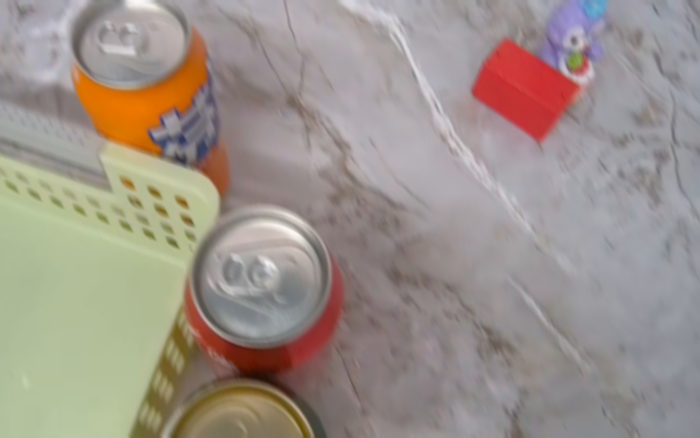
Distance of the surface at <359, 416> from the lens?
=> 11.7 in
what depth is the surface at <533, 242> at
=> 14.1 in
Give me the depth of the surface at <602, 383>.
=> 12.6 in
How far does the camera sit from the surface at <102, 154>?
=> 10.2 in
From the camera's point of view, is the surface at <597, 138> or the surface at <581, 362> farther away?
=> the surface at <597, 138>
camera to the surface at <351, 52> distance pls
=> 16.3 in
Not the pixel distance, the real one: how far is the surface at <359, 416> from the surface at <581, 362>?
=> 5.3 in
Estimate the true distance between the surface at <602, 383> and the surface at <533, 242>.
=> 3.5 in
